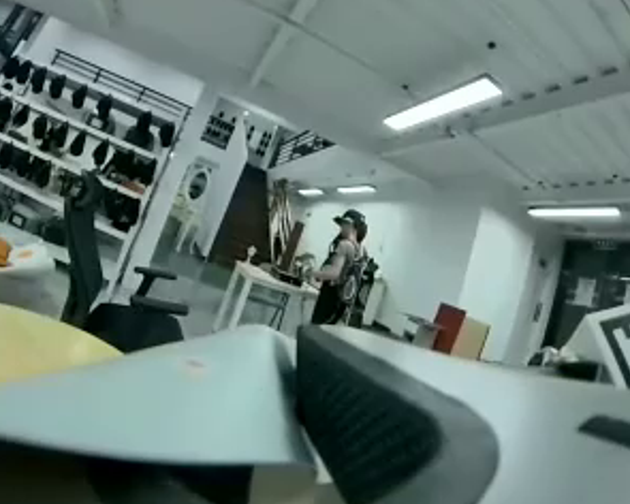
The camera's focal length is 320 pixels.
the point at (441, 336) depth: 4.17m
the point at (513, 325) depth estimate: 4.75m
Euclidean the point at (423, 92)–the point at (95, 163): 3.29m
